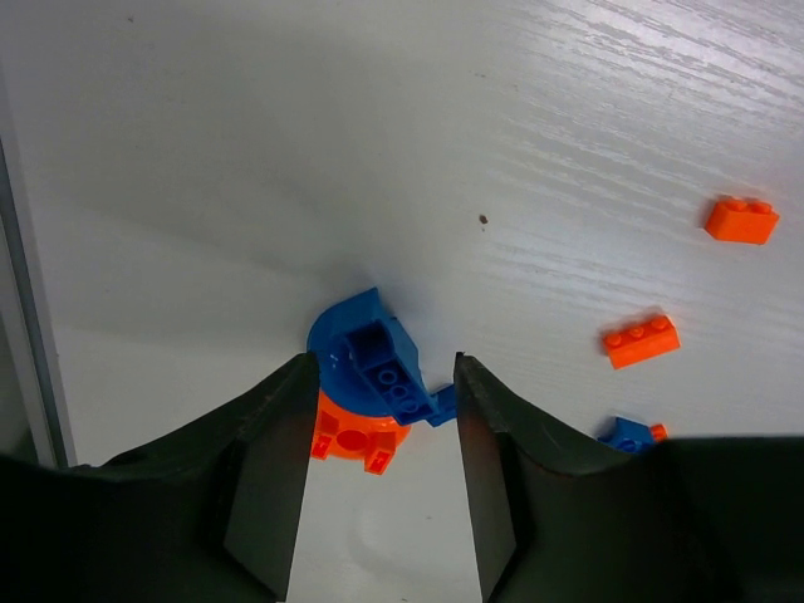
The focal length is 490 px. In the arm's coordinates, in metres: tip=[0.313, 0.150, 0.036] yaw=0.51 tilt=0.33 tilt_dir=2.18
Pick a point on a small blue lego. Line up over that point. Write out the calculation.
Small blue lego: at (367, 352)
Where the gripper would land: (387, 332)
Gap right in the picture: about -0.007 m
Gap up in the picture: about -0.006 m
Picture right, in the arm's axes = (cos(yaw), sin(yaw)) = (cos(0.51), sin(0.51)) = (0.873, 0.488)
Picture up, in the arm's axes = (-sin(yaw), cos(yaw)) = (-0.488, 0.873)
Move = gap right * picture right + gap up * picture up = -0.007 * (0.873, 0.488) + (-0.006) * (-0.488, 0.873) = (-0.003, -0.009) m
Target = tip + move = (0.313, 0.150) + (-0.003, -0.009) = (0.310, 0.141) m
Length of the move = sqrt((-0.003)^2 + (-0.009)^2) = 0.009 m
Already lined up (within 0.02 m)? 0.009 < 0.02, so yes
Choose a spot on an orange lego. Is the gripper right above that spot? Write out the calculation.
Orange lego: at (738, 220)
Where the gripper would land: (387, 332)
Gap right in the picture: about 0.106 m
Gap up in the picture: about 0.038 m
Picture right, in the arm's axes = (cos(yaw), sin(yaw)) = (cos(0.51), sin(0.51)) = (0.873, 0.488)
Picture up, in the arm's axes = (-sin(yaw), cos(yaw)) = (-0.488, 0.873)
Move = gap right * picture right + gap up * picture up = 0.106 * (0.873, 0.488) + 0.038 * (-0.488, 0.873) = (0.074, 0.085) m
Target = tip + move = (0.313, 0.150) + (0.074, 0.085) = (0.387, 0.235) m
Length of the move = sqrt(0.074^2 + 0.085^2) = 0.113 m
Lined up (within 0.02 m)? 0.113 >= 0.02, so no
